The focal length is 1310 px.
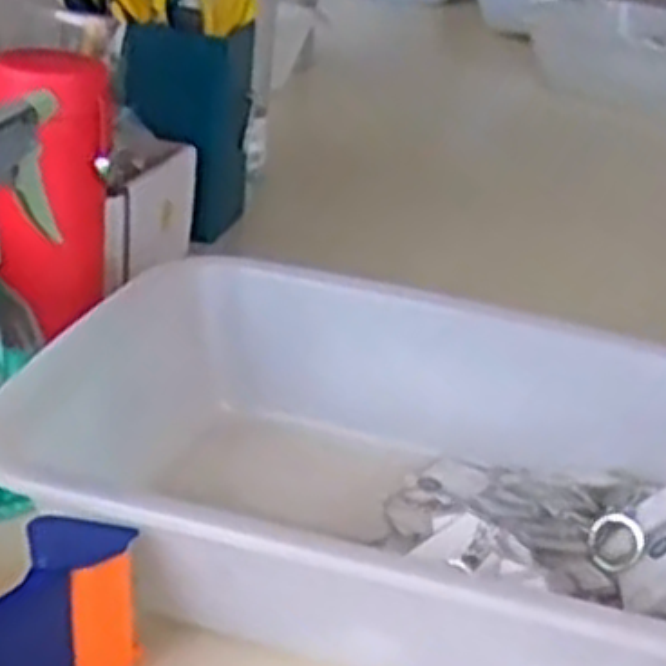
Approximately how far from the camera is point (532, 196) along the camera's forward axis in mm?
1609

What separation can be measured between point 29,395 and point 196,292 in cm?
13.2

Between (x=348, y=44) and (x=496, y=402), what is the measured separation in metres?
1.177

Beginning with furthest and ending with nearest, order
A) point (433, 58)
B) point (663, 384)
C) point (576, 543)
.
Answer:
point (433, 58) > point (663, 384) > point (576, 543)

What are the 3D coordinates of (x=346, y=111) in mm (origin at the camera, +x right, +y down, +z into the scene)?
(16, -264, 1613)

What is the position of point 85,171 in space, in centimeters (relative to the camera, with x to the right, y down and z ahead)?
(-13.3, -8.6, 71.9)

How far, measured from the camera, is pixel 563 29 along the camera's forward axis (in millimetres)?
1665

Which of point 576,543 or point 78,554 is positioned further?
point 576,543

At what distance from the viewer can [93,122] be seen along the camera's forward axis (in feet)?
2.323

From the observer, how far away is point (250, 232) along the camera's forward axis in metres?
1.633

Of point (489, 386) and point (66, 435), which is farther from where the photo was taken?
point (489, 386)

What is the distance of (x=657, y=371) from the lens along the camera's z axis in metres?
0.653

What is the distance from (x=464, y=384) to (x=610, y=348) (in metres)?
0.084

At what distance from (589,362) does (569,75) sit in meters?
1.054

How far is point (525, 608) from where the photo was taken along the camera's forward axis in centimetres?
45.8

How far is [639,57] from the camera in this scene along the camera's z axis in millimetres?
1603

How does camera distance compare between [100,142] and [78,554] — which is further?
[100,142]

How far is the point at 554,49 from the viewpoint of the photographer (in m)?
1.668

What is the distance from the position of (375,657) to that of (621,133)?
1.117 meters

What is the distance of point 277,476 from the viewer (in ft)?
2.155

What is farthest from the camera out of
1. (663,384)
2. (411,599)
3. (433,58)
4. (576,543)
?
(433,58)

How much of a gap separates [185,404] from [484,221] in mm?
1008

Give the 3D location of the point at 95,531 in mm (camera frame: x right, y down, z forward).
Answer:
(-93, 78, 511)
